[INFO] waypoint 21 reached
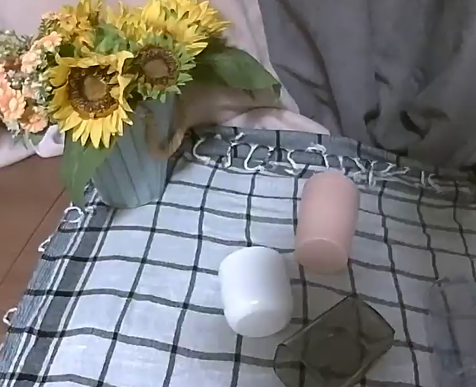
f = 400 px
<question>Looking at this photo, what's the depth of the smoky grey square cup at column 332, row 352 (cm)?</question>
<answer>Approx. 33.1 centimeters.</answer>
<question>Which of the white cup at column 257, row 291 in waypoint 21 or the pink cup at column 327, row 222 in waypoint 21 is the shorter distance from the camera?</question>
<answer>The white cup.</answer>
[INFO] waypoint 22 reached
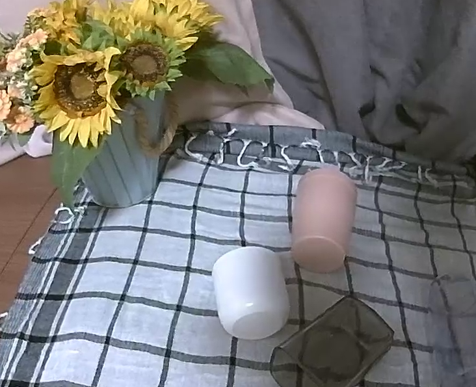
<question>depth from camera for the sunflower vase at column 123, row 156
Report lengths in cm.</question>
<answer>Approx. 45.0 centimeters.</answer>
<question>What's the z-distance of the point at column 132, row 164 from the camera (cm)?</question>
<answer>Approx. 46.6 centimeters.</answer>
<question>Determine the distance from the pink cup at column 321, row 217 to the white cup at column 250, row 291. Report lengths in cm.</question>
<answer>Approx. 12.5 centimeters.</answer>
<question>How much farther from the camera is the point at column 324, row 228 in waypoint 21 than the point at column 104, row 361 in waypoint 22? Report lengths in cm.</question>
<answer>8.8 centimeters.</answer>
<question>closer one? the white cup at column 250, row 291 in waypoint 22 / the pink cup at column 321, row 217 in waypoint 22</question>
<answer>The white cup.</answer>
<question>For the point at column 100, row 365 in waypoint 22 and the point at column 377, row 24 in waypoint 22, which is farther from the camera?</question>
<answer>The point at column 377, row 24 in waypoint 22.</answer>
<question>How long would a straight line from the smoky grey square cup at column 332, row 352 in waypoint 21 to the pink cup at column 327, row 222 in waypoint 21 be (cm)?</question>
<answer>Approx. 14.2 centimeters.</answer>
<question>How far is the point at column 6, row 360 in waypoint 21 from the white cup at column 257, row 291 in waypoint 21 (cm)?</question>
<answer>Approx. 25.8 centimeters.</answer>
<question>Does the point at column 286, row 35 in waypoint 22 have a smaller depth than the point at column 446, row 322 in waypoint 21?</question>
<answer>No.</answer>
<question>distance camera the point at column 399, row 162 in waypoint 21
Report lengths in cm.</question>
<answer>Approx. 57.3 centimeters.</answer>
